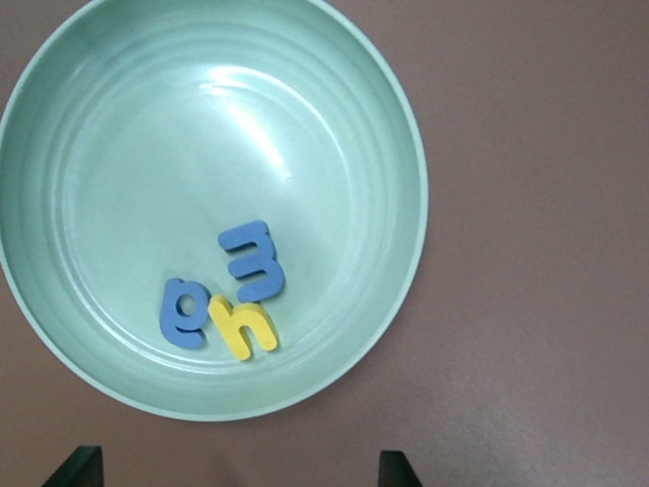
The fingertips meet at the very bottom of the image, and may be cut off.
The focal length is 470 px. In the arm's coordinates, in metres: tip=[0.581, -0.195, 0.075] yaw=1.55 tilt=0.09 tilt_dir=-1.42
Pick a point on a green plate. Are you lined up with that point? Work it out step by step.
Green plate: pixel (98, 145)
Spot straight below the gripper: (259, 420)
Offset right in the picture ≈ -0.080 m
Offset up in the picture ≈ 0.130 m
Picture right, in the arm's axes = (cos(yaw), sin(yaw)) = (cos(1.55), sin(1.55)) = (0.021, 1.000)
Picture up, in the arm's axes = (-sin(yaw), cos(yaw)) = (-1.000, 0.021)
Move = offset right × picture right + offset up × picture up = -0.080 × (0.021, 1.000) + 0.130 × (-1.000, 0.021) = (-0.132, -0.077) m
Goal = tip + move = (0.581, -0.195) + (-0.132, -0.077) = (0.449, -0.272) m
Distance to move = √((-0.132)² + (-0.077)²) = 0.153 m
Lined up (within 0.02 m)? 0.153 ≥ 0.02, so no
